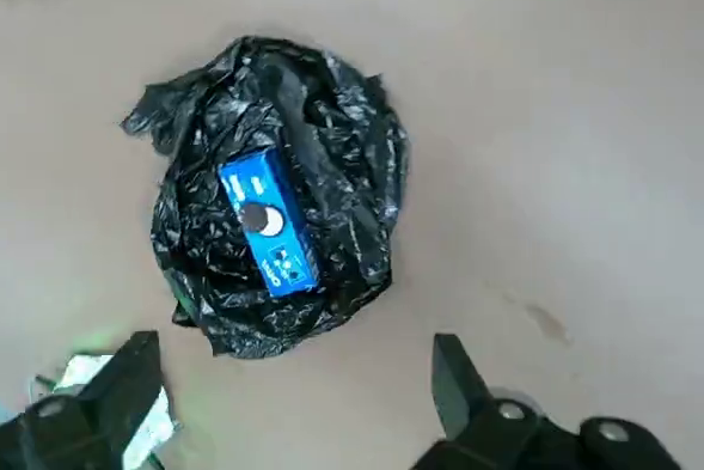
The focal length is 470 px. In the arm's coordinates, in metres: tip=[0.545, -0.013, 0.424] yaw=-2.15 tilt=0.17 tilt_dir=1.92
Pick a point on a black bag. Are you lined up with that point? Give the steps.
Black bag: at (286, 96)
Where the gripper would land: (353, 154)
Gap right in the picture ≈ -0.072 m
Gap up in the picture ≈ 0.058 m
Picture right, in the arm's axes = (cos(yaw), sin(yaw)) = (cos(-2.15), sin(-2.15)) = (-0.547, -0.837)
Picture up, in the arm's axes = (-sin(yaw), cos(yaw)) = (0.837, -0.547)
Move = gap right · picture right + gap up · picture up = -0.072 · (-0.547, -0.837) + 0.058 · (0.837, -0.547) = (0.088, 0.029) m
Goal = tip + move = (0.545, -0.013) + (0.088, 0.029) = (0.633, 0.016) m
Distance to move = √(0.088² + 0.029²) = 0.093 m
Lined up (within 0.02 m)? 0.093 ≥ 0.02, so no
